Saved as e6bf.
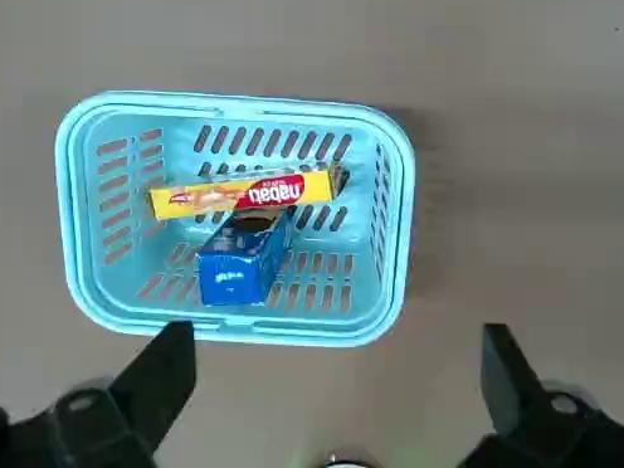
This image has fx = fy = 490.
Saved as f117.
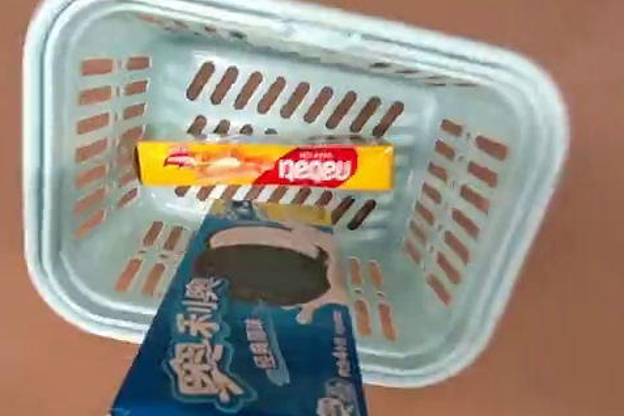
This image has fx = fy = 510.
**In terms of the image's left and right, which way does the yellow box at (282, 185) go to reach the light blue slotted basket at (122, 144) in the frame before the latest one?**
left

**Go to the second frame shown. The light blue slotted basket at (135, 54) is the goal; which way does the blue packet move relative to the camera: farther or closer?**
farther

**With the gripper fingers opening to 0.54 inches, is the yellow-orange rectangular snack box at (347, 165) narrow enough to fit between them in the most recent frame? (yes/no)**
no

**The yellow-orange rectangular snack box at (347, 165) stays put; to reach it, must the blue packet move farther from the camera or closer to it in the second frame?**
farther

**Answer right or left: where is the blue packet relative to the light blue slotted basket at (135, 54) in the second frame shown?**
right

